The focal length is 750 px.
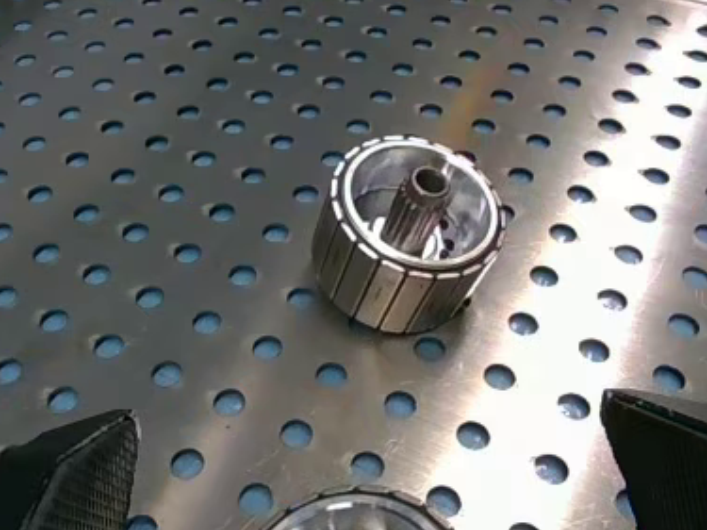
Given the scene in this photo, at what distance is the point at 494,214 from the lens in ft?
0.511

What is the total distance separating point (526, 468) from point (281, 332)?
5.9 centimetres

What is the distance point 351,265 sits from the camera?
0.150 meters

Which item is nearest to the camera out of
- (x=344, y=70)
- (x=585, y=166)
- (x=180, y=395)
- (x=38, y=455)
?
(x=38, y=455)

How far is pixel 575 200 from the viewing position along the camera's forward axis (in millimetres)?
195

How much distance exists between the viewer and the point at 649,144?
0.210 m

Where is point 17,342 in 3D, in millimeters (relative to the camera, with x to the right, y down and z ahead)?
(-75, 17, 159)

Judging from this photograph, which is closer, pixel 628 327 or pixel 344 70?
pixel 628 327

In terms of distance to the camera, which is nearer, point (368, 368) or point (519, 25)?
point (368, 368)

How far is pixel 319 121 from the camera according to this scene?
215 mm

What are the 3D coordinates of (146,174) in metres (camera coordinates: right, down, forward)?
(-0.056, -0.024, 0.198)

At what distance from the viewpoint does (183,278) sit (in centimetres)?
17.3

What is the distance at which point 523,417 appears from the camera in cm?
15.0

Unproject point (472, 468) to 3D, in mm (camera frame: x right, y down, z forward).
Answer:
(23, 39, 142)

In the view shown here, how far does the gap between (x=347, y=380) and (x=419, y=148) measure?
2.04 inches

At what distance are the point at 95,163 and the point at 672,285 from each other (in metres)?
0.149

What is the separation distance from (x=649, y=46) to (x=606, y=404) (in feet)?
0.561

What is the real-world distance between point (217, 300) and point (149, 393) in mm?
28

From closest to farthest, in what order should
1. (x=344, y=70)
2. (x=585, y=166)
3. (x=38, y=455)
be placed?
(x=38, y=455) < (x=585, y=166) < (x=344, y=70)

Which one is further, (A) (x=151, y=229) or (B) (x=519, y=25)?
(B) (x=519, y=25)

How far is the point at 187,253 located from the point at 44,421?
0.178ft

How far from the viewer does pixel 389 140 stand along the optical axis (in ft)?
0.533

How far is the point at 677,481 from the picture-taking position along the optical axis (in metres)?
0.087
